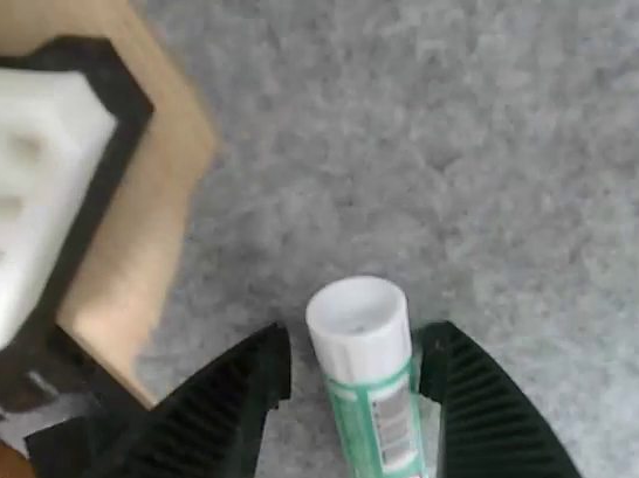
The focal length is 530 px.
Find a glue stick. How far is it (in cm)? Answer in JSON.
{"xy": [356, 316], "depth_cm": 10.5}
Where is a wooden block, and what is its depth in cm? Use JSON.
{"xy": [109, 312], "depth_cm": 12.0}
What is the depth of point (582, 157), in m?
0.10
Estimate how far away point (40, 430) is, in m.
0.14
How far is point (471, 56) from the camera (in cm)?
8.6
